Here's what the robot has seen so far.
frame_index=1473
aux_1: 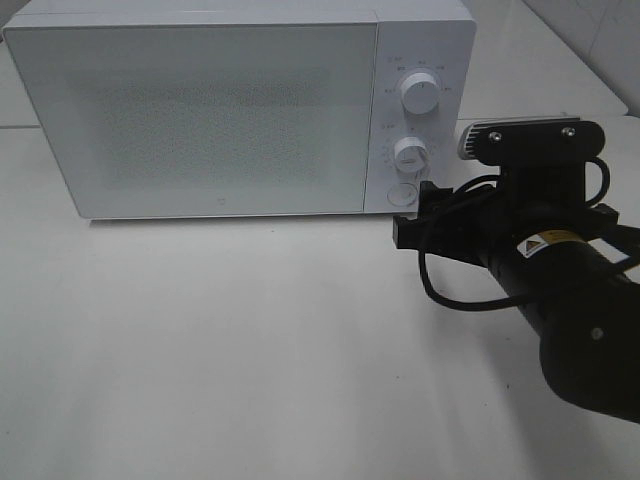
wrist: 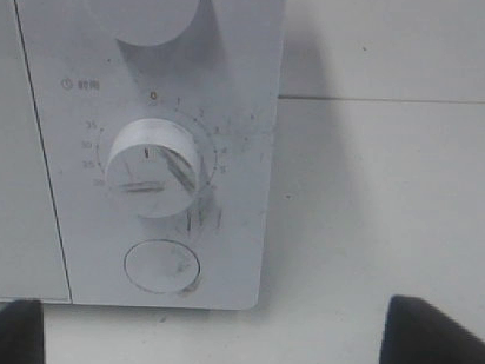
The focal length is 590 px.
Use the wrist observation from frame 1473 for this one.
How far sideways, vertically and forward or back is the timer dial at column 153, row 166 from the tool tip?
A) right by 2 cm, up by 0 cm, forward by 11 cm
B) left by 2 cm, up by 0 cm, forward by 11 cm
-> B)
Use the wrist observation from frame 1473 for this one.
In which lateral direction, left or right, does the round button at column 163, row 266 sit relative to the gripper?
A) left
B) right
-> A)
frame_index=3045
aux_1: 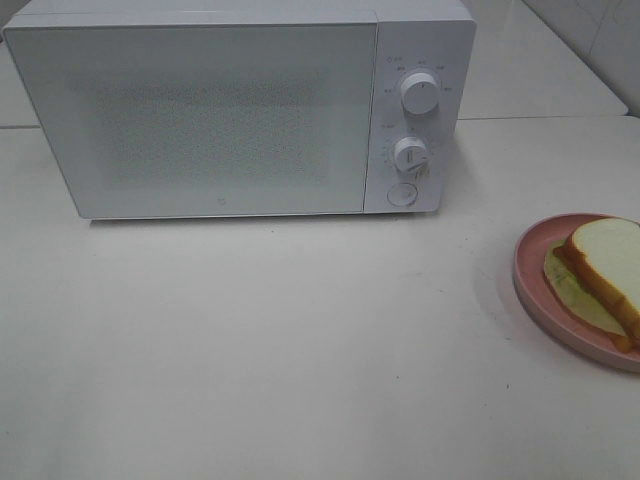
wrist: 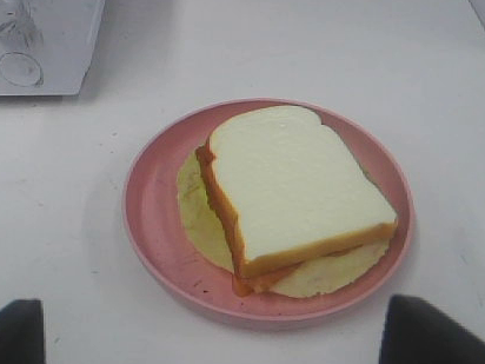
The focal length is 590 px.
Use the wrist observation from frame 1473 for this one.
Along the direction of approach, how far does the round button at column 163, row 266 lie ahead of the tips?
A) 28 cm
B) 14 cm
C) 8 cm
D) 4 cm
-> B)
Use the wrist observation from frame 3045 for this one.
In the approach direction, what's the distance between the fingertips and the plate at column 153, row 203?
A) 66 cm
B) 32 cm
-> B)
